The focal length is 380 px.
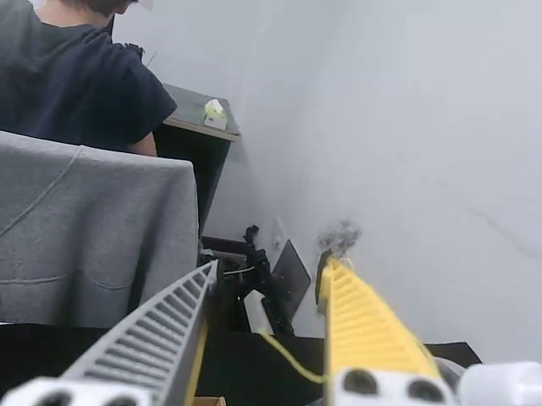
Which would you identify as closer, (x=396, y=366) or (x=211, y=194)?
(x=396, y=366)

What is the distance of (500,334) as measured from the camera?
74.5 cm

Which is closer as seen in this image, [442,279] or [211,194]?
[442,279]

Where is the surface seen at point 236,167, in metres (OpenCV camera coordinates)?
(-0.134, -0.172, 2.069)

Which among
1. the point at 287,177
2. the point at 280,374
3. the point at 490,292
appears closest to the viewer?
the point at 280,374

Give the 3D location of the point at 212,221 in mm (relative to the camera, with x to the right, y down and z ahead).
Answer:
(-274, 127, 2161)

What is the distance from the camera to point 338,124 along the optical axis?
1.467 m

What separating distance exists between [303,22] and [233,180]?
86.4 centimetres

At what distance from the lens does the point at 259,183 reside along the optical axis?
2069 mm

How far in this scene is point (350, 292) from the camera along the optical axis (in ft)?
0.378

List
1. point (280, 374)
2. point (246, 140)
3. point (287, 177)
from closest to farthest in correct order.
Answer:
1. point (280, 374)
2. point (287, 177)
3. point (246, 140)

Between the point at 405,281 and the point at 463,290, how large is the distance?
0.586 feet

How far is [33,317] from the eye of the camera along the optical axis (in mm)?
690

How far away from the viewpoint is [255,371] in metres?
0.559

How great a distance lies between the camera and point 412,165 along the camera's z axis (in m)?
1.055

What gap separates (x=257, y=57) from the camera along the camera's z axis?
2112 mm

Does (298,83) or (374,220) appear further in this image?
(298,83)

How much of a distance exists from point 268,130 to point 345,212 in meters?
0.825

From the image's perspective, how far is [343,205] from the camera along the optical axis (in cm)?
133.5

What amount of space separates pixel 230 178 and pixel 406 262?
3.993 ft

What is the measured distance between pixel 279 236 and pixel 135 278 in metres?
1.106

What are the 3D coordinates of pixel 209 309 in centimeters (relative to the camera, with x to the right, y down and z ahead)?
(-1.6, 3.4, 11.7)

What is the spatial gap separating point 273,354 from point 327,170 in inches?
38.59
